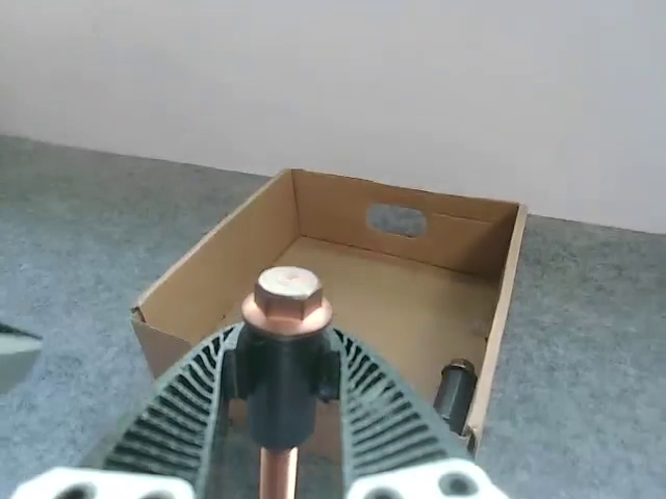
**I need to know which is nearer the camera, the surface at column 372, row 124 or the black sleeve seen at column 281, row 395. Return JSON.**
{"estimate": "black sleeve seen at column 281, row 395"}

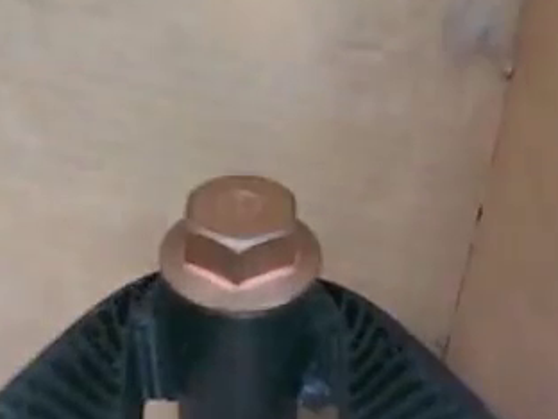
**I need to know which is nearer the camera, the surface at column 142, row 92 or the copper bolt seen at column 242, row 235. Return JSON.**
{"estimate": "copper bolt seen at column 242, row 235"}

